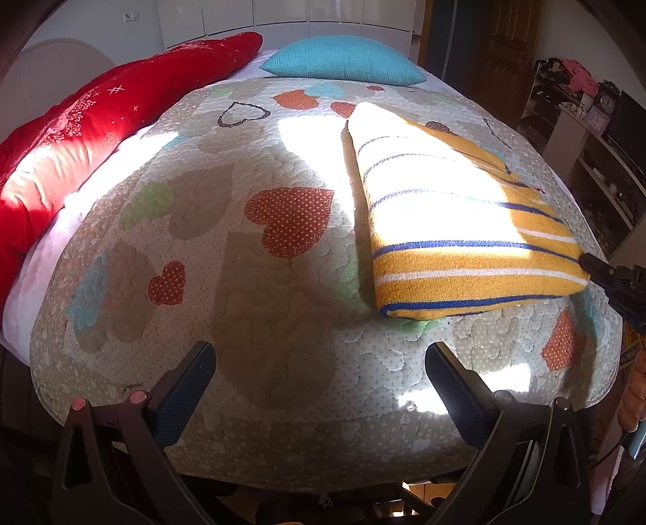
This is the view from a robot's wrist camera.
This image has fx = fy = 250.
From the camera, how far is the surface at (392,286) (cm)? It's 15.7 centimetres away.
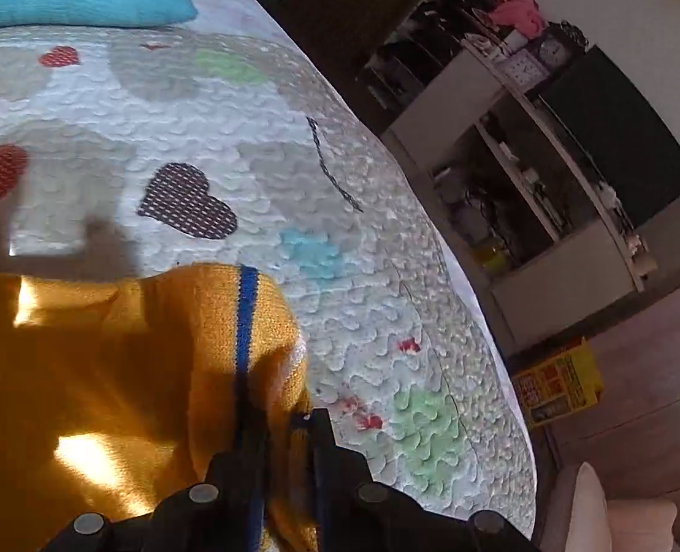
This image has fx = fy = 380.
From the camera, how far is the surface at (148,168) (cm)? It's 25.9 centimetres away.
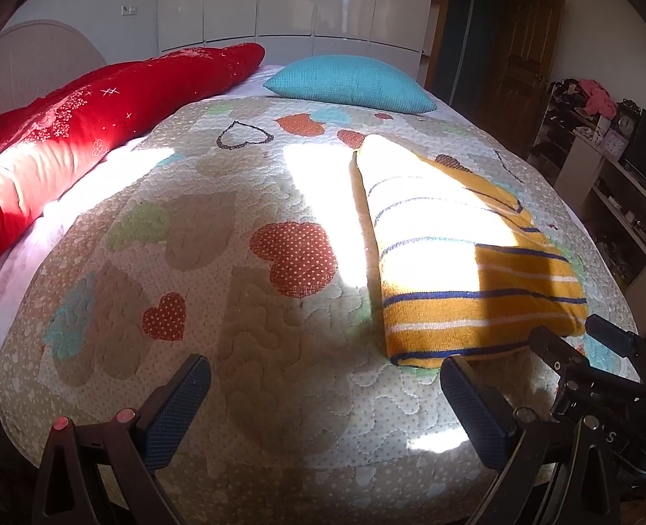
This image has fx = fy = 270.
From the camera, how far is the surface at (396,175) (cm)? It's 25.4 centimetres away.
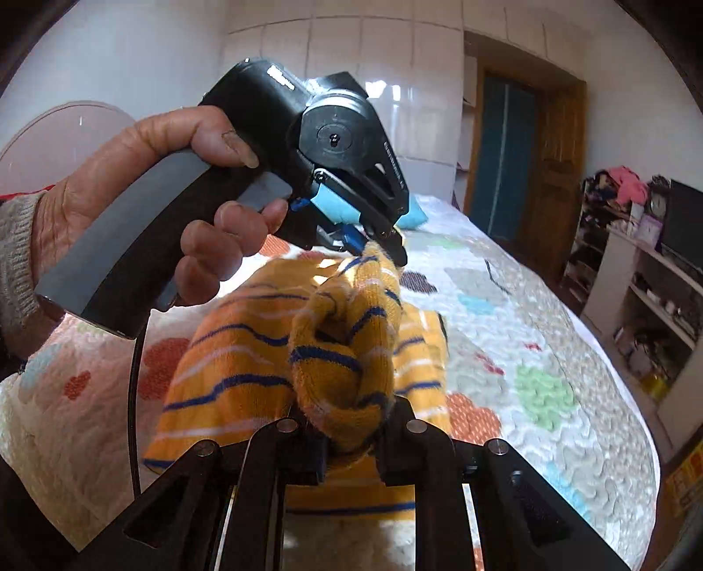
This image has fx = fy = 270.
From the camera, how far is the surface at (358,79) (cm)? It's 158.8 centimetres away.
